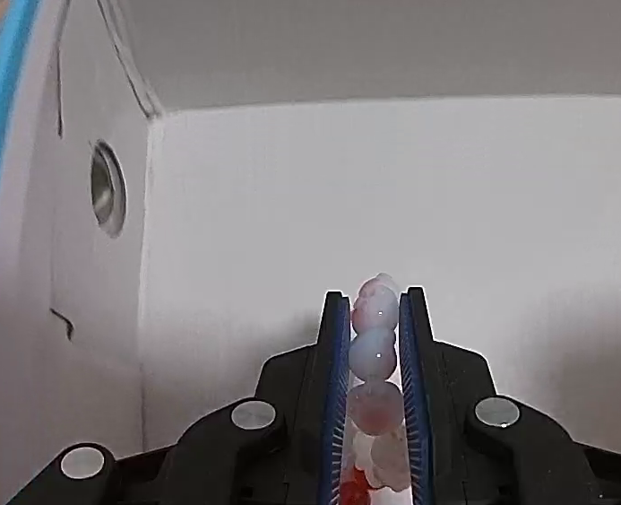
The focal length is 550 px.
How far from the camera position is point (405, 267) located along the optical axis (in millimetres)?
217

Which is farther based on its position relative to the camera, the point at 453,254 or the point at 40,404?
the point at 453,254

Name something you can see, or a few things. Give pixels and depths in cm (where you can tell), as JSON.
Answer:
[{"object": "pale pink bead bracelet", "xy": [375, 380]}, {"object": "white cardboard box", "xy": [401, 4], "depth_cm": 18.7}]

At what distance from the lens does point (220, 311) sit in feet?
0.690

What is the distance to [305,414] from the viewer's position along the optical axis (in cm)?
8.1

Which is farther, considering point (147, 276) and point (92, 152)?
point (147, 276)

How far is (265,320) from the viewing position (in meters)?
0.209

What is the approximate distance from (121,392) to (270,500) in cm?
12.7

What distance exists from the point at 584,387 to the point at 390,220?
10.6cm

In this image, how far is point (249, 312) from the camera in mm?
210

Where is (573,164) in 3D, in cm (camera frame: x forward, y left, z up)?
(23.4, -12.2, 3.9)

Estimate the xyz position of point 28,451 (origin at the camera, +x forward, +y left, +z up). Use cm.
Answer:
(10.7, 6.4, -4.6)

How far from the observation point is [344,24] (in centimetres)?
19.6

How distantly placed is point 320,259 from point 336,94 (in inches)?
2.96

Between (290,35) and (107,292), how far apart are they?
117 mm

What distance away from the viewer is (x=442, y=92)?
24.0 centimetres

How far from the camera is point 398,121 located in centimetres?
24.0

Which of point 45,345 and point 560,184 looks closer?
point 45,345
